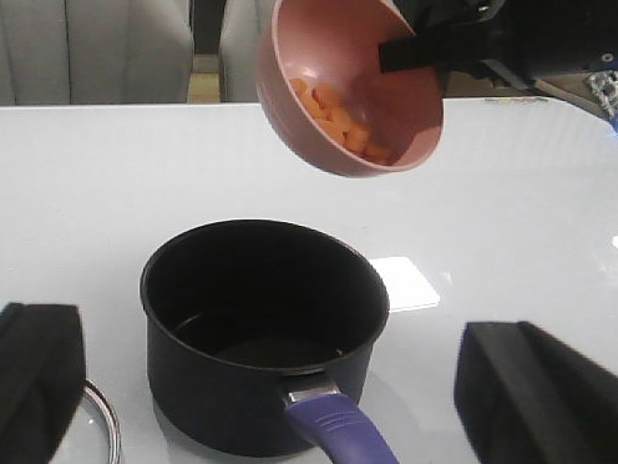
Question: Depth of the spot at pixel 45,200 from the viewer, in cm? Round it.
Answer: Depth: 64 centimetres.

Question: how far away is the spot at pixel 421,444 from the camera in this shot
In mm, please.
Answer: Depth: 432 millimetres.

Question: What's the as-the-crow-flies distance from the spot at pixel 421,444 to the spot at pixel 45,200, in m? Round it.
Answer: I'd say 0.45 metres.

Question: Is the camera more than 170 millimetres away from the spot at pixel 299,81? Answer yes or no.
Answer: Yes

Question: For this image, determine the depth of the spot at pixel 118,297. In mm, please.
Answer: Approximately 521 millimetres.

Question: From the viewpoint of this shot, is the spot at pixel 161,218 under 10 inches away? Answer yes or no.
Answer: No

